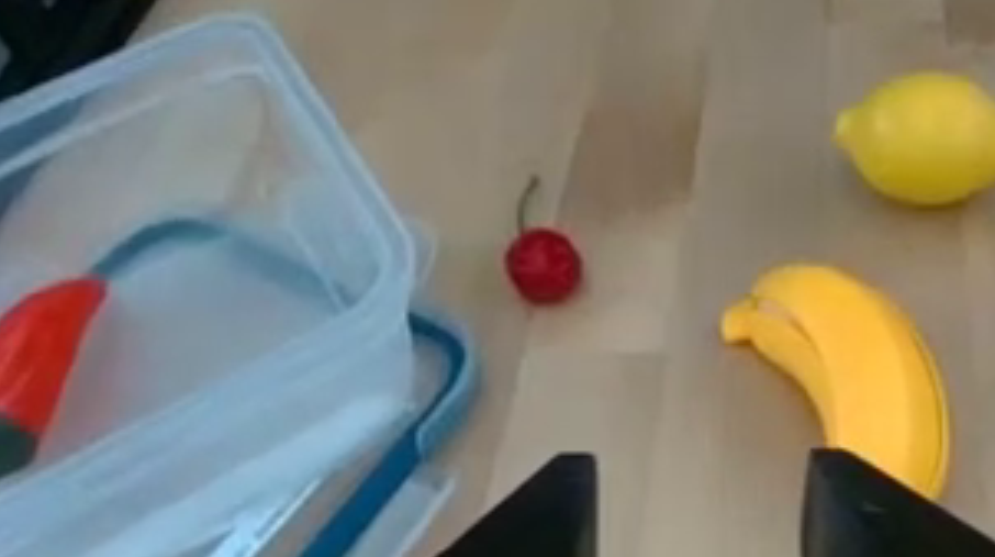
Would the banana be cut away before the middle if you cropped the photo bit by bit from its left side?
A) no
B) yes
A
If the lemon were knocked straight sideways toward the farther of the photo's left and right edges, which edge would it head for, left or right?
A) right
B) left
B
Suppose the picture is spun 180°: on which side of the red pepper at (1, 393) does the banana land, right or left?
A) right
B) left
B
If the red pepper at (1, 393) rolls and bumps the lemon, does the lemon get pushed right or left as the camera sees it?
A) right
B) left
A
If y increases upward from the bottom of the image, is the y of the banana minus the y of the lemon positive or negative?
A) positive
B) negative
B
